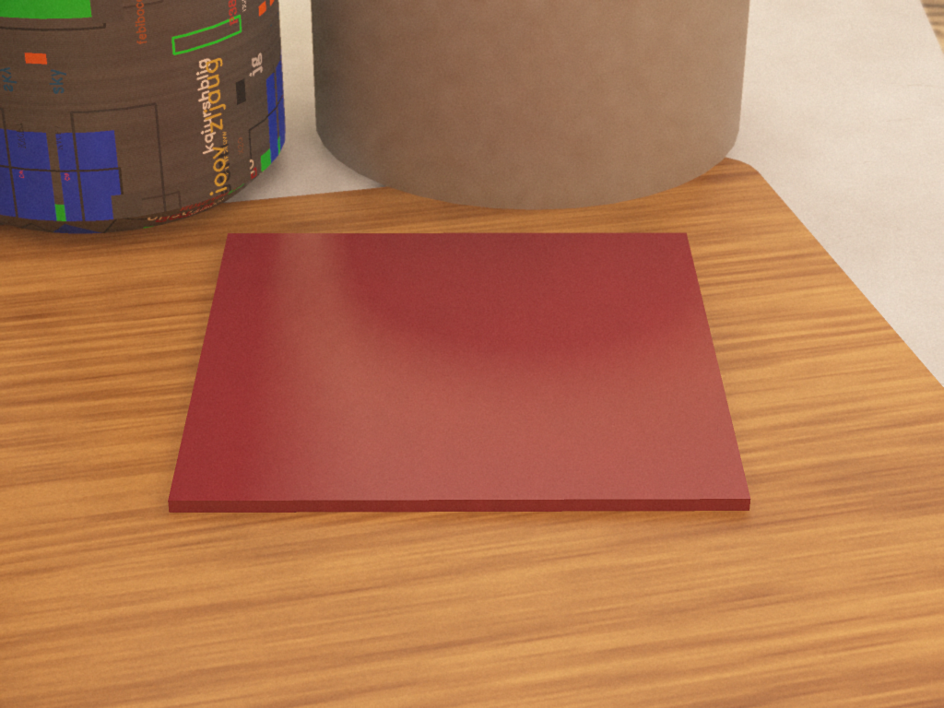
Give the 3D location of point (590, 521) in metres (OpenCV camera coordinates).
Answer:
(0.019, 0.027, 0.301)

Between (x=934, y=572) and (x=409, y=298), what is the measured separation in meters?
0.119

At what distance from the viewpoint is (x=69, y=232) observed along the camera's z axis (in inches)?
15.24

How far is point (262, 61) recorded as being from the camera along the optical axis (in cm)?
39.0

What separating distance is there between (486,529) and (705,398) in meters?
0.053

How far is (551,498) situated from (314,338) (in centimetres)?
6.6

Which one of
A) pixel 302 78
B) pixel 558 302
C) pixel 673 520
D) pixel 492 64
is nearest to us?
pixel 673 520

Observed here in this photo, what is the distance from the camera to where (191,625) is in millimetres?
278

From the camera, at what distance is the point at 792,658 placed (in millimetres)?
272

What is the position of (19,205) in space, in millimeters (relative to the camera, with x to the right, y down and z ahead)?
(-93, -31, 379)

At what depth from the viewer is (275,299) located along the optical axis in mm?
359

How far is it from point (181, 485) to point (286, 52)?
199 millimetres

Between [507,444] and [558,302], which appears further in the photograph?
[558,302]

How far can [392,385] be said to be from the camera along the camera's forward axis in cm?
33.2

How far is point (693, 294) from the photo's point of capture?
361 millimetres

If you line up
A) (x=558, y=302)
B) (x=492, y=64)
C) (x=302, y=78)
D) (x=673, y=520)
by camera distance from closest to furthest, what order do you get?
(x=673, y=520), (x=558, y=302), (x=492, y=64), (x=302, y=78)

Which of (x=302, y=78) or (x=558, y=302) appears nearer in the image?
(x=558, y=302)

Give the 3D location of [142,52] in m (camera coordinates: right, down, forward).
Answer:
(-0.065, -0.060, 0.364)

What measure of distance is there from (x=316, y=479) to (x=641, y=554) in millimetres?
55

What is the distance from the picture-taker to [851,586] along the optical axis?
0.940 feet

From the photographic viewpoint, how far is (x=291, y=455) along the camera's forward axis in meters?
0.312

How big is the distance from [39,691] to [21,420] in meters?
0.073
